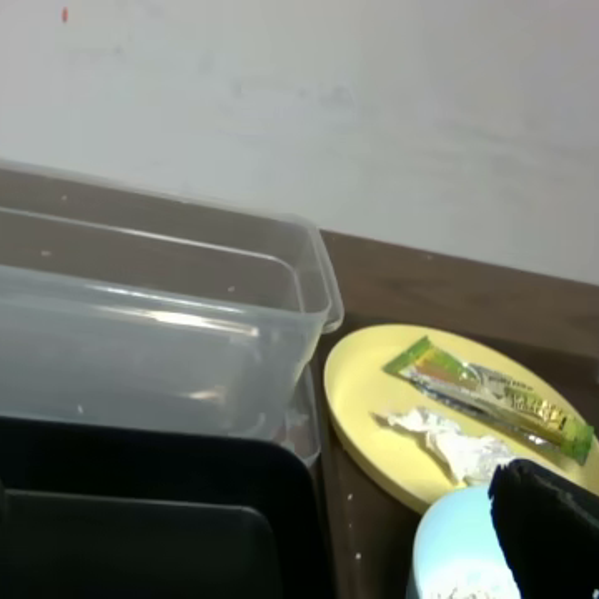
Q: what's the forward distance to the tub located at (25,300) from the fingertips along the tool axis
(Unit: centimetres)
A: 16 centimetres
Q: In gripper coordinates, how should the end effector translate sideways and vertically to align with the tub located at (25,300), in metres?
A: 0.10 metres to the left, then 0.04 metres down
